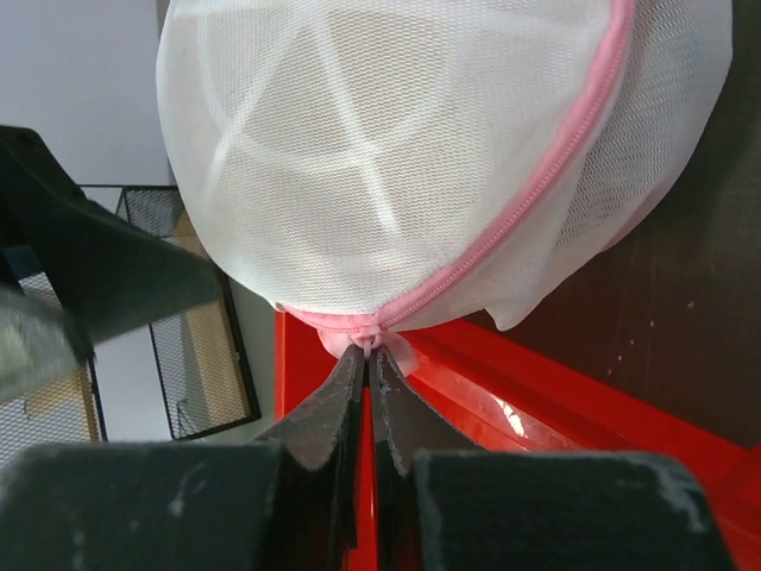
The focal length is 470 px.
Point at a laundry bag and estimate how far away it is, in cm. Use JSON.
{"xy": [395, 165], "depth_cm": 12.0}
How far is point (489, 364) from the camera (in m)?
0.172
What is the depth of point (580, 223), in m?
0.127
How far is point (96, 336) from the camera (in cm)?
19.9
